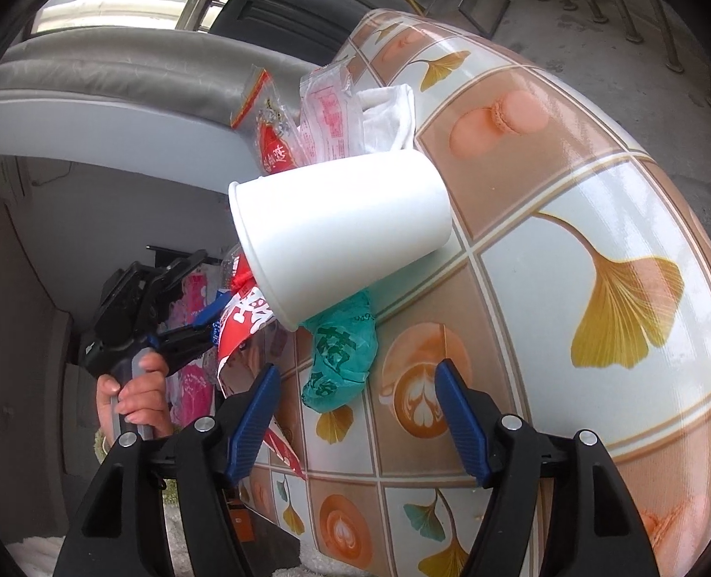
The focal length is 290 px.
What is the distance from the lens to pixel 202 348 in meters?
0.298

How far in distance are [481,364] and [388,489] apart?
9.8 cm

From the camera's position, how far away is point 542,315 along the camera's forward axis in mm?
91

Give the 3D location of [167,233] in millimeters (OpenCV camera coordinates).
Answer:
(-1504, -448, 1917)

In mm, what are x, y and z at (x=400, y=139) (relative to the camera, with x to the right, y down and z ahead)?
(29, -97, 167)

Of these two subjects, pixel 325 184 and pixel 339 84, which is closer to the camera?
pixel 325 184

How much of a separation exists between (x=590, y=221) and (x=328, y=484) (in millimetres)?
236

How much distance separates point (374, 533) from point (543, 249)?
189mm

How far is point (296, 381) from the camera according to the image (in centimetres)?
26.1

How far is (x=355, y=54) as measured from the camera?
33.1 centimetres

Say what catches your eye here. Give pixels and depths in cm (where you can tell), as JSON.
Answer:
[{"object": "grey sofa", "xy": [126, 68]}, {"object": "tissue", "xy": [386, 109], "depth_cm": 17.8}, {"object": "crumpled green bag", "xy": [340, 361], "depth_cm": 14.4}, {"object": "white paper cup", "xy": [340, 236], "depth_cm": 10.4}]

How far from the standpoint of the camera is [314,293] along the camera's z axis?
111 millimetres

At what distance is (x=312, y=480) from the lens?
205 millimetres

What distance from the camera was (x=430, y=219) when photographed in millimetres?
117

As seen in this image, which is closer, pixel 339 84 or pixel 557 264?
pixel 557 264

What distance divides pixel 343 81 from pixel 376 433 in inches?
8.77

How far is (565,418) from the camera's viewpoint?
73mm

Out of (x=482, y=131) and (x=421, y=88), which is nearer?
(x=482, y=131)
